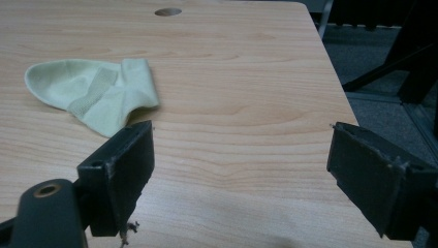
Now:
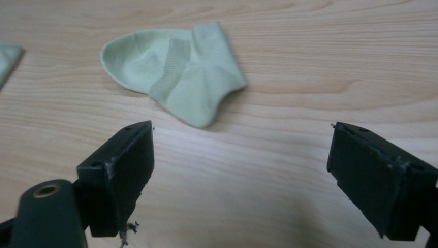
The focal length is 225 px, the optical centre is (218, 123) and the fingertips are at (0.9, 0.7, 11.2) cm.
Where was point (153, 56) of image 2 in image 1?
[82, 81]
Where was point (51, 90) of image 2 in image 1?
out of view
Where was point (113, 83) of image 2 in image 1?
[34, 101]
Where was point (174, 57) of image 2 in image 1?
[98, 81]
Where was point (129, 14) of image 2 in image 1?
[68, 48]
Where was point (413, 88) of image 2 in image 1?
[284, 113]
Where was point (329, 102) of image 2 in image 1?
[224, 121]
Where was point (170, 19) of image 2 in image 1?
[107, 56]
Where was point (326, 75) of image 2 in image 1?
[225, 102]
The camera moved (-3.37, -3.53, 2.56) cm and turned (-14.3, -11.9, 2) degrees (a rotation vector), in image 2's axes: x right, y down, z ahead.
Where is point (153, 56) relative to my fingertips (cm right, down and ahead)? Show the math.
In image 1: (82, 81)
Lens distortion: small
Corrected for the turn = (82, 81) rotated by (14.3, 11.9, -2) degrees = (130, 30)
Parallax in y = 30 - 56 = -26 px
Pixels from centre = 30 - 123 = -93 px
Depth = (focal length * move down - pixels from centre * move ahead) / parallax = (225 * (-3.53) - (-93) * 2.56) / (-26) = (-794.25 - (-238.08)) / (-26) = -556.17 / (-26) = 21.4 cm
Right of the camera = (x - centre x) * depth / focal length = (153 - 218) * 21.4 / 225 = -6.2 cm
Down from the camera = (y - centre y) * depth / focal length = (56 - 123) * 21.4 / 225 = -6.4 cm
Offset = (right, down, depth) - fingertips = (-6.2, -6.4, 21.4) - (0.9, 0.7, 11.2) = (-7.1, -7.1, 10.2) cm
Between the fingers? no
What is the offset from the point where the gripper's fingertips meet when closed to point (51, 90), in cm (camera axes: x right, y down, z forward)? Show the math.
In image 1: out of view, so can't triangulate
Estimated depth: about 22.0 cm
Right of the camera: about -16.5 cm
Down from the camera: about -3.3 cm
Offset = (right, down, depth) - fingertips = (-16.5, -3.3, 22.0) - (0.9, 0.7, 11.2) = (-17.4, -4.0, 10.8) cm
Between the fingers? no
